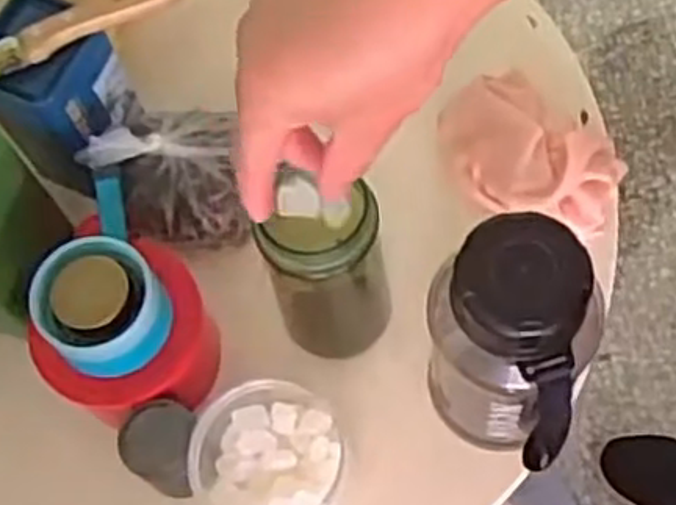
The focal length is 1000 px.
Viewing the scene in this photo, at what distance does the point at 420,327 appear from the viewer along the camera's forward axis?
0.64 m

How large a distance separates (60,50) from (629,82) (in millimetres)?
1160

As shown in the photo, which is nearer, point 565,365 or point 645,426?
point 565,365

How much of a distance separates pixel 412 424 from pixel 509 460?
0.211ft

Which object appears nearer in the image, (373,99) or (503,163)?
(373,99)

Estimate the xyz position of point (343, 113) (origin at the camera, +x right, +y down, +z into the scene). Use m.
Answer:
(0.002, -0.058, 0.413)

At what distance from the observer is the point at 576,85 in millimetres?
707

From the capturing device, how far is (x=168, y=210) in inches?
26.33

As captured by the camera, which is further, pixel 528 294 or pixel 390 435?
pixel 390 435

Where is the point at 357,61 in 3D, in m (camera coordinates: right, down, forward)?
(0.008, -0.077, 0.399)

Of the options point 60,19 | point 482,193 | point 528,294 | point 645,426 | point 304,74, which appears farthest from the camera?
point 645,426

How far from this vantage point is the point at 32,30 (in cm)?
61.4

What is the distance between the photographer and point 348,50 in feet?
1.30

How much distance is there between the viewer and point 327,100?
40.9cm

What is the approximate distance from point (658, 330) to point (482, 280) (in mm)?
1024

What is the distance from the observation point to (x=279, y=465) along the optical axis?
0.56m

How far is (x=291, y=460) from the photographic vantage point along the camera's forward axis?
562 mm

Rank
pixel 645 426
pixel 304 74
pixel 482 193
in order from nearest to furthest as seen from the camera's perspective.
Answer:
pixel 304 74, pixel 482 193, pixel 645 426

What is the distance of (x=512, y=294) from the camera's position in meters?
0.46

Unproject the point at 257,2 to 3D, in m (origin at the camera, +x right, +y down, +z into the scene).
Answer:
(-0.034, -0.105, 0.419)

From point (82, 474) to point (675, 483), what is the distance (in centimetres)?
87.0

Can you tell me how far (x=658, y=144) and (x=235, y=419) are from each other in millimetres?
1131

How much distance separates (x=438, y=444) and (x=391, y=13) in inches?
12.62
